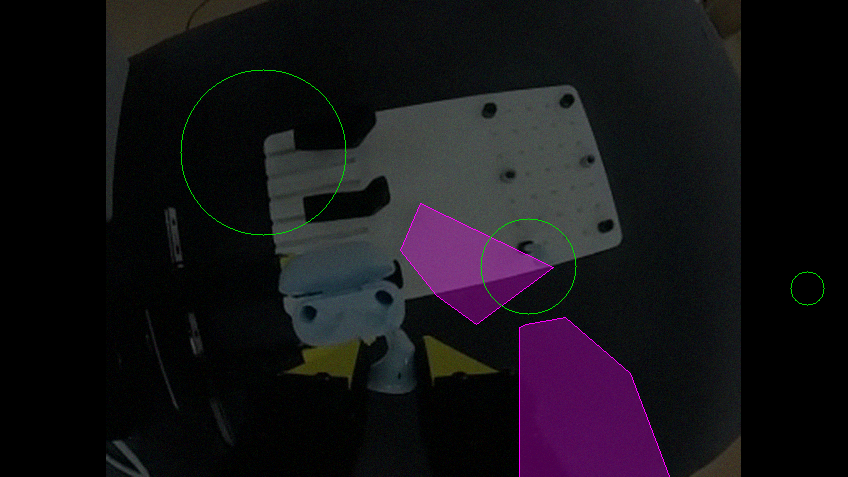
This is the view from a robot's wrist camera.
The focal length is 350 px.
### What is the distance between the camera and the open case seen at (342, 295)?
Around 0.142 m.

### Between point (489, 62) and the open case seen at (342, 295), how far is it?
Around 0.268 m.

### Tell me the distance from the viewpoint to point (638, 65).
Around 0.311 m.

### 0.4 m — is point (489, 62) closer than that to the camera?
Yes.

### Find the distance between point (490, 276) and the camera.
Around 0.277 m.

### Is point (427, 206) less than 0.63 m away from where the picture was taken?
Yes.

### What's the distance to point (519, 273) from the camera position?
Around 0.281 m.

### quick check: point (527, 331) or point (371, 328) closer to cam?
Point (371, 328).

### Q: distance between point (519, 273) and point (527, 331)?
Around 0.050 m.

